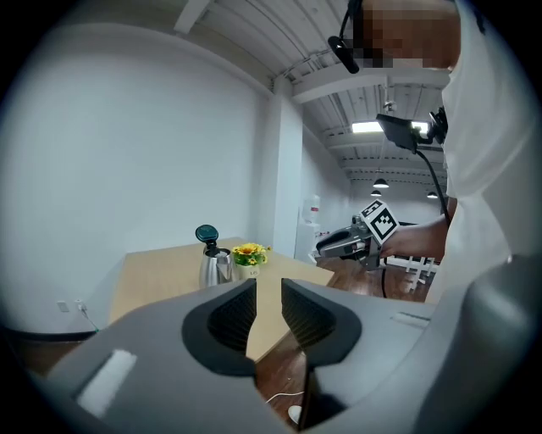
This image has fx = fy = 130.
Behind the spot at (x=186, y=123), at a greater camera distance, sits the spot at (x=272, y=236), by 635mm.
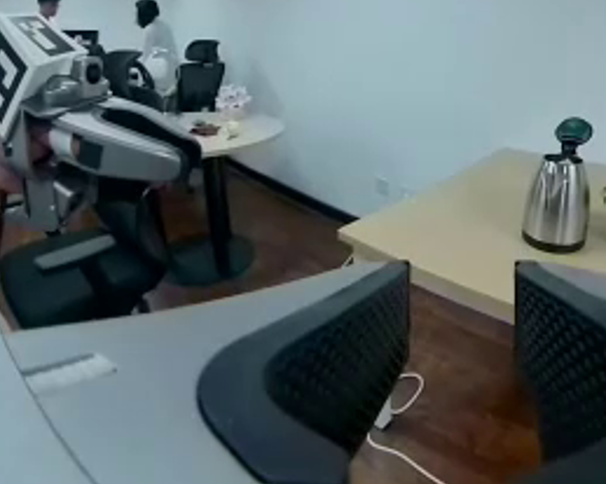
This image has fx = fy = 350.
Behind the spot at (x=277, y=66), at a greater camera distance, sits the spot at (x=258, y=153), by 648mm.
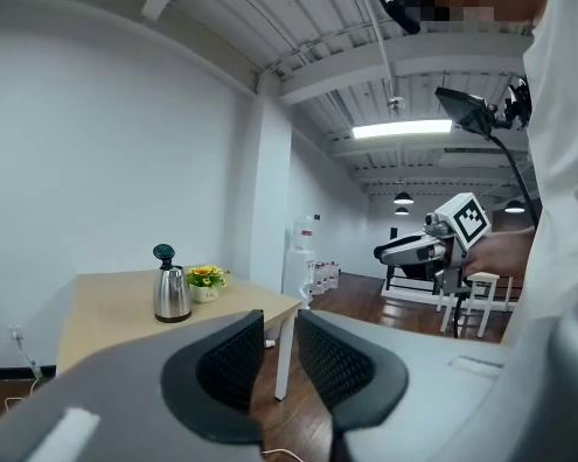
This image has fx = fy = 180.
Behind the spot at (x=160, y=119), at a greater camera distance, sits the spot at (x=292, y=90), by 661mm.
